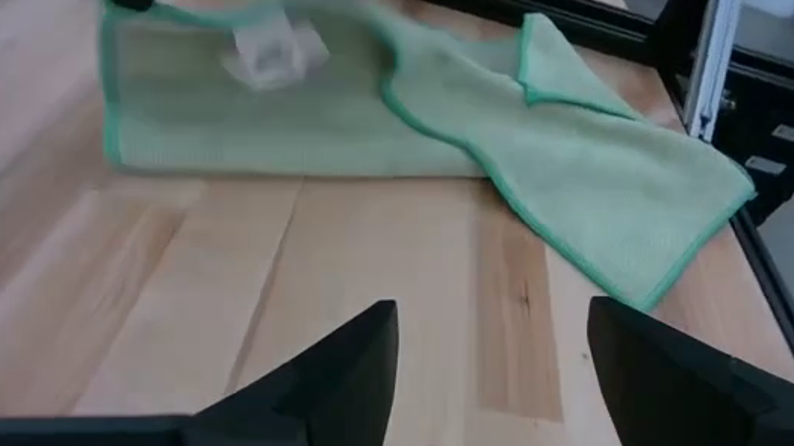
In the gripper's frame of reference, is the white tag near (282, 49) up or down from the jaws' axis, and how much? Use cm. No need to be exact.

Up 6 cm.

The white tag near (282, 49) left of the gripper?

Yep.

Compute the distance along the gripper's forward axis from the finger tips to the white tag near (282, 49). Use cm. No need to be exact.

About 21 cm.

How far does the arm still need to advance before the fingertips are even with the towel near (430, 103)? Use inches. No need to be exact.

About 9 in.

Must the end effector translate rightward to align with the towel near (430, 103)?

Nope.

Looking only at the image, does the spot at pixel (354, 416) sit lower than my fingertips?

Yep.

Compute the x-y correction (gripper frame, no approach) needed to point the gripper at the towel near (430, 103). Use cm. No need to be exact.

Left 2 cm, then up 3 cm.

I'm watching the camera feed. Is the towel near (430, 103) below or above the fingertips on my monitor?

Above.

